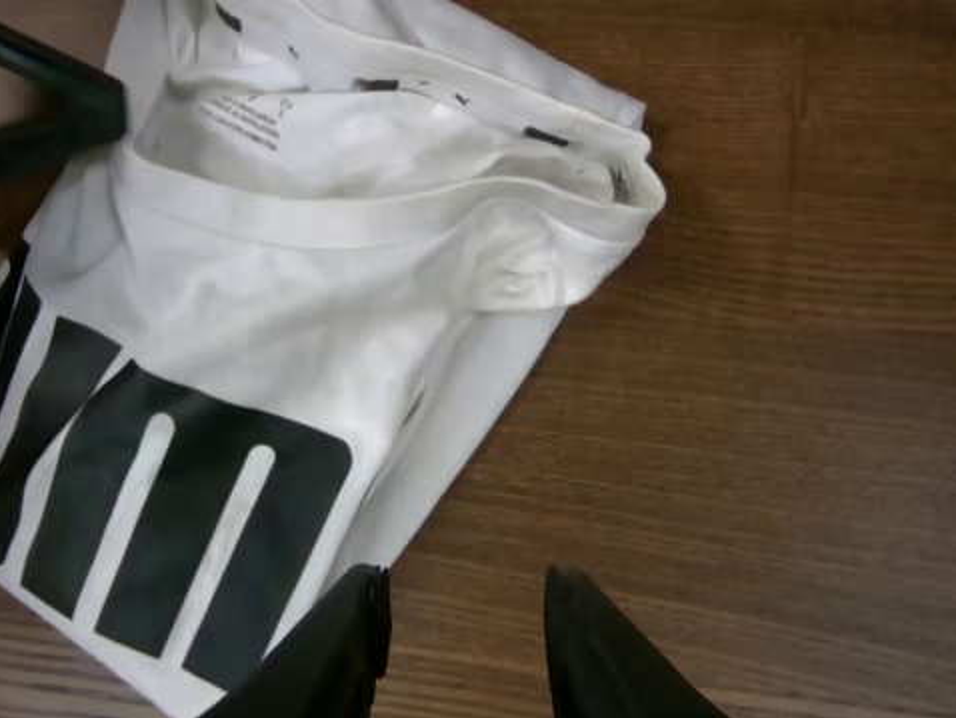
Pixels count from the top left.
**What's the lateral misalignment of the T-shirt at pixel (x=253, y=339) relative to the jaws? A rough figure will do.**
Left: 3 in.

**Along the gripper's forward direction, how far do the fingertips have left to the T-shirt at pixel (x=253, y=339)? A rough figure will do.**
About 5 in.

